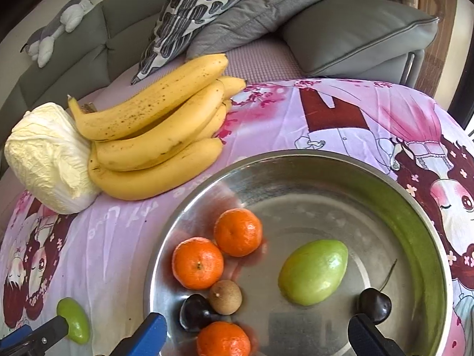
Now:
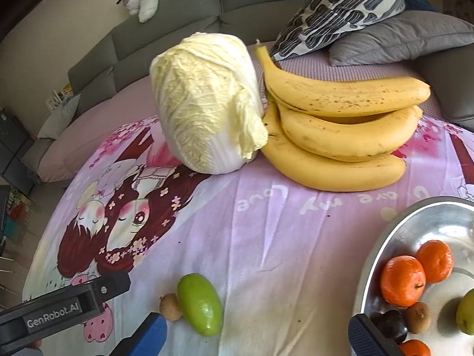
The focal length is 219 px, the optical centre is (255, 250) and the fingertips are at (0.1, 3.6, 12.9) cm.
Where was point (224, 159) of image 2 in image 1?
[71, 201]
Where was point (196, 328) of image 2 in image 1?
[75, 339]
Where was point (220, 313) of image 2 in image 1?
[87, 324]
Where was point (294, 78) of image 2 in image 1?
[92, 117]
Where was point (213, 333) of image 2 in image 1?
[85, 340]
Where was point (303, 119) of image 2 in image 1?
[108, 147]
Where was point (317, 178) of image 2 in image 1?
[133, 190]
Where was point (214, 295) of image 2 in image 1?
[81, 311]
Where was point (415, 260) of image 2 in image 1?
[199, 240]
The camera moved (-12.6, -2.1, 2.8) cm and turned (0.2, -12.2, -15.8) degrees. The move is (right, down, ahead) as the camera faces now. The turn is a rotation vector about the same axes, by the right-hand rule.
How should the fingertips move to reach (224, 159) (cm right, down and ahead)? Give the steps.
Match in image 1: (71, 201)
Lens distortion: too large to triangulate
Estimated depth ~ 21.1 cm
Right of the camera ~ -3.2 cm
Down from the camera ~ -9.4 cm
Offset = (right, down, depth) - fingertips = (-3.2, -9.4, 21.1) - (0.1, 3.6, 12.9) = (-3.3, -13.0, 8.2) cm
Between the fingers? no
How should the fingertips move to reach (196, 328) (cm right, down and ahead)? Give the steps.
Match in image 1: (75, 339)
Lens distortion: too large to triangulate
Estimated depth ~ 16.4 cm
Right of the camera ~ -4.8 cm
Down from the camera ~ 6.3 cm
Offset = (right, down, depth) - fingertips = (-4.8, 6.3, 16.4) - (0.1, 3.6, 12.9) = (-4.9, 2.7, 3.5) cm
Between the fingers? no
